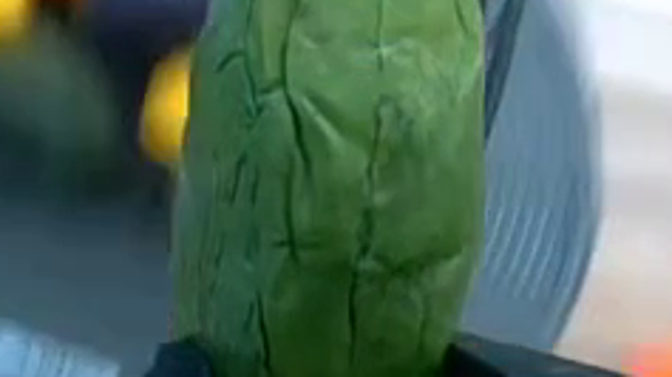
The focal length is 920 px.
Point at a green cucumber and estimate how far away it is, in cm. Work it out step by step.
Pixel: (336, 248)
Endpoints: (177, 306), (463, 306)
Size in pixels = 463 - 177 = 286 px
Physical size: about 3.0 cm
Distance from the camera = focal length * physical size / size in pixels = 920 * 3.0 / 286 = 9.7 cm
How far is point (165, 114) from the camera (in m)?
0.33
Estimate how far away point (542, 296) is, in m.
0.34
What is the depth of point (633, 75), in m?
0.38
